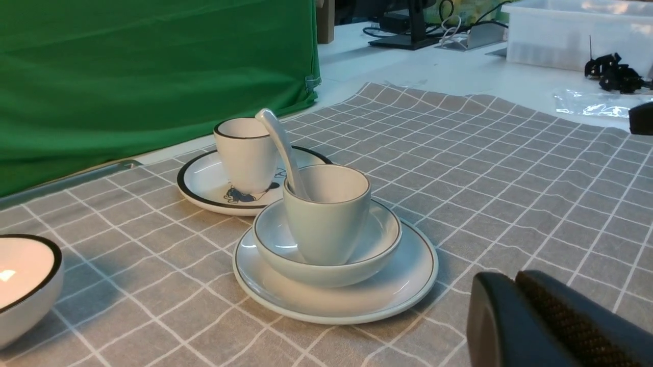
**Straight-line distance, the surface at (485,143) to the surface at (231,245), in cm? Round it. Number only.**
45

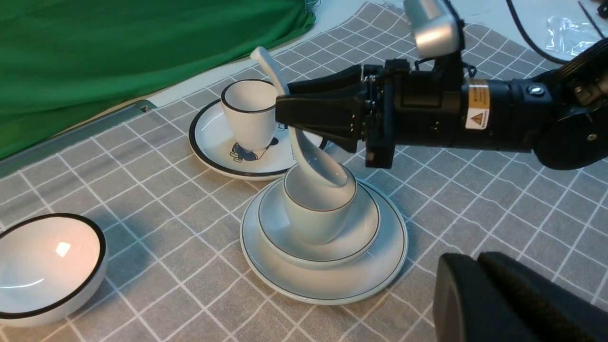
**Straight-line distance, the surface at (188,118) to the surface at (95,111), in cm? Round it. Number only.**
13

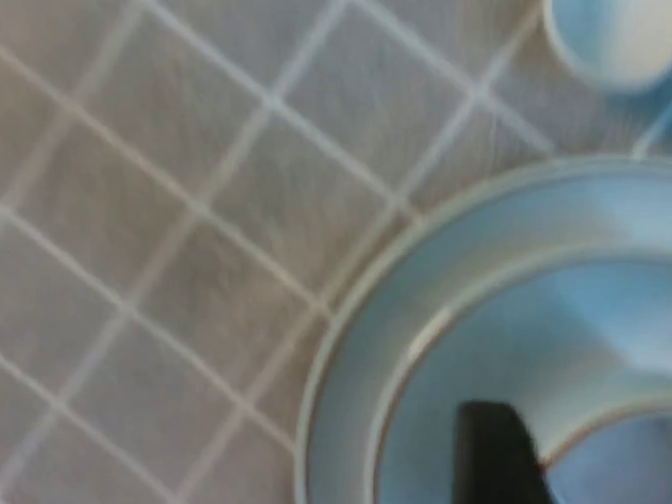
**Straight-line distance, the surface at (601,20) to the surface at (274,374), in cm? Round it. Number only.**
14

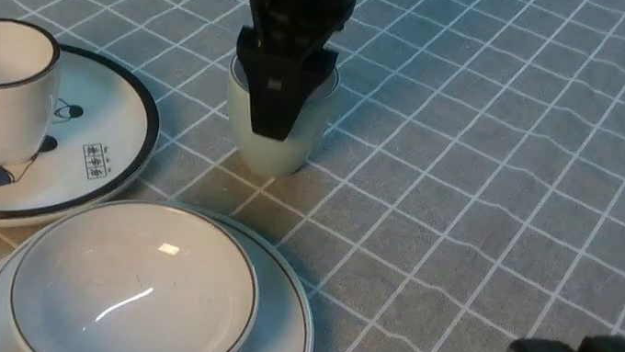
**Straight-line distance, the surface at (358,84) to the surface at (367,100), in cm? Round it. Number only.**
2

